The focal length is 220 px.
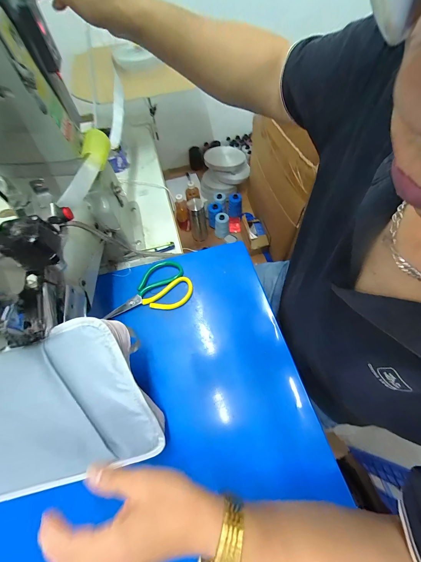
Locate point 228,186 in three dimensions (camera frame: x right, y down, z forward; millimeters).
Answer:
(91, -472, 1096)

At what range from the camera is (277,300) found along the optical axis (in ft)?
1.970

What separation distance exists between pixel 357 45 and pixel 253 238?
740mm

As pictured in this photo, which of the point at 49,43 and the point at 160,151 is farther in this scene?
the point at 160,151

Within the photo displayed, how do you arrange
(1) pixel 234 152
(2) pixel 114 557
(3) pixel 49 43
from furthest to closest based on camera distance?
1. (1) pixel 234 152
2. (3) pixel 49 43
3. (2) pixel 114 557

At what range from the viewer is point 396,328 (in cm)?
17.6

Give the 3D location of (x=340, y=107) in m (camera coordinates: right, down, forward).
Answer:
(0.154, -0.204, 0.258)

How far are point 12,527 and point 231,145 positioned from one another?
1.465 metres

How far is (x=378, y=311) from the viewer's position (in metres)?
0.197

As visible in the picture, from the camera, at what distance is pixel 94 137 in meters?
0.368

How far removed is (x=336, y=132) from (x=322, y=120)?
0.113ft

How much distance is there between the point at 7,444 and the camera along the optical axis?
0.300 m

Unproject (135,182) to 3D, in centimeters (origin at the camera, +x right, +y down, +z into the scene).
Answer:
(-22.4, -29.3, 65.2)

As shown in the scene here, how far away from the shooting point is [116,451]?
0.991 ft

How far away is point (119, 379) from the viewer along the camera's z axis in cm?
27.9

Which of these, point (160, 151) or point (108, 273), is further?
point (160, 151)

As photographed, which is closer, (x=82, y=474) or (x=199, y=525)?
(x=199, y=525)

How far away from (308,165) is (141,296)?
497 mm

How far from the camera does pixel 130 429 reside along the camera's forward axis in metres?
0.301

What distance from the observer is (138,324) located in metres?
0.435

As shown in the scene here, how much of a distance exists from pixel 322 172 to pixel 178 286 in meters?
0.321

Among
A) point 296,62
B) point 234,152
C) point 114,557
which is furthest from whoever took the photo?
point 234,152

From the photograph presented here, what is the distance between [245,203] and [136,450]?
3.751 ft
